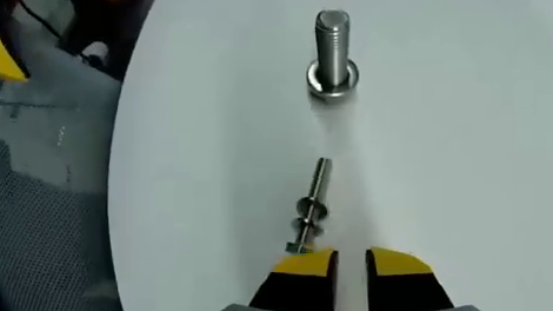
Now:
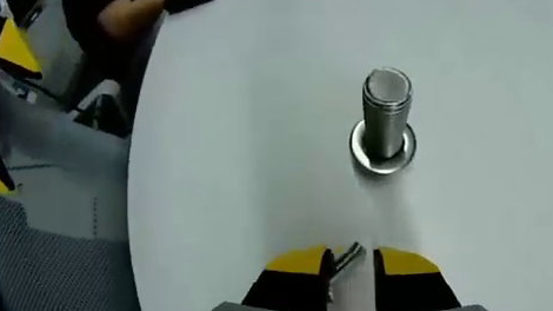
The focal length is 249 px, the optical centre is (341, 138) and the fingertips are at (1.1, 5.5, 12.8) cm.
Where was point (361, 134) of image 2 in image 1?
[316, 70]
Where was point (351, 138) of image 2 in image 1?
[308, 70]
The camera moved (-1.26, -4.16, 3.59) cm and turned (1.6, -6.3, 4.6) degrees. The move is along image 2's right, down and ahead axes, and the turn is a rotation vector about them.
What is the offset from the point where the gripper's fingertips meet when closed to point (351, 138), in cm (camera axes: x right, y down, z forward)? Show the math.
Match in image 1: (308, 70)
Lens distortion: small
Corrected for the turn = (308, 70) rotated by (-1.6, 6.3, -4.6) degrees = (331, 80)
Parallax in y = 80 - 138 = -58 px
Pixels from centre = 80 - 138 = -58 px
Depth = (focal length * move down - pixels from centre * move ahead) / parallax = (249 * (-4.16) - (-58) * 3.59) / (-58) = (-1035.84 - (-208.22)) / (-58) = -827.62 / (-58) = 14.3 cm
Right of the camera = (x - centre x) * depth / focal length = (351 - 341) * 14.3 / 249 = 0.6 cm
Down from the camera = (y - centre y) * depth / focal length = (138 - 138) * 14.3 / 249 = 0.0 cm
Offset = (right, down, depth) - fingertips = (0.6, 0.0, 14.3) - (1.1, 5.5, 12.8) = (-0.5, -5.5, 1.5) cm
Between the fingers? no
